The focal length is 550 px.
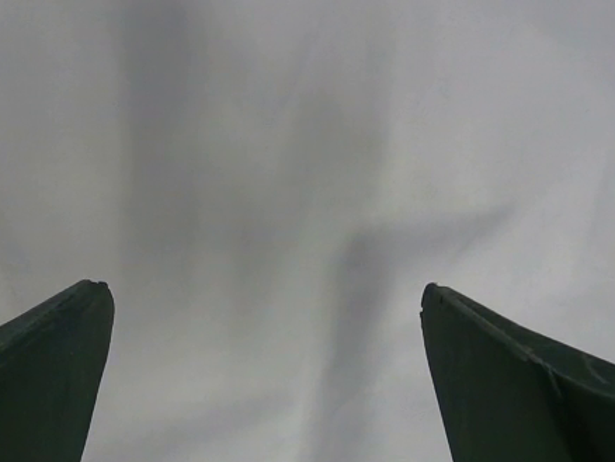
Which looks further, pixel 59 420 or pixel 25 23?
pixel 25 23

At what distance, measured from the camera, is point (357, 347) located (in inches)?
8.56

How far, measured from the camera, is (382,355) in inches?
8.71

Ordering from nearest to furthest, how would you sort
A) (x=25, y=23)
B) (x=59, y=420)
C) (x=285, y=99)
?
(x=59, y=420) < (x=25, y=23) < (x=285, y=99)

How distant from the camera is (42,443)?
103 millimetres

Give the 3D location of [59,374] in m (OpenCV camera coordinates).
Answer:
(-0.051, 0.030, 0.111)

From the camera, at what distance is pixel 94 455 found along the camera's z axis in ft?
0.650

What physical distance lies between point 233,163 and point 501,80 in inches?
4.14

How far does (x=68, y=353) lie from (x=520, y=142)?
0.178 meters

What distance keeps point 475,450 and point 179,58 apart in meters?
0.142

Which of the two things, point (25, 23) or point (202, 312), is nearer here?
point (25, 23)

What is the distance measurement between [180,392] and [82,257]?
0.062m

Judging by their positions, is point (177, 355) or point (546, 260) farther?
point (546, 260)

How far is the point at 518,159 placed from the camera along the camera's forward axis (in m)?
0.219

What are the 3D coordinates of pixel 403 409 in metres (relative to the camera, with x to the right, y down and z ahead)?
(0.039, 0.073, 0.229)

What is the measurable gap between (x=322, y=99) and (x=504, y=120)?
7.3 centimetres

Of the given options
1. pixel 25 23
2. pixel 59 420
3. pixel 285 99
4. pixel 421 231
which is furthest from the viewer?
pixel 421 231

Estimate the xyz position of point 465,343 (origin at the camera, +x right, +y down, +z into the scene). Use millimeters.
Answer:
(34, 24, 120)

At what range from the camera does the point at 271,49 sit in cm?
18.5

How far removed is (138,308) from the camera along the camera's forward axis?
0.627 feet

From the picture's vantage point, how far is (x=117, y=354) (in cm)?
19.2

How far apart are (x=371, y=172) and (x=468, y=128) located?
0.135 feet

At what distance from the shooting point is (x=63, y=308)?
11.9 cm
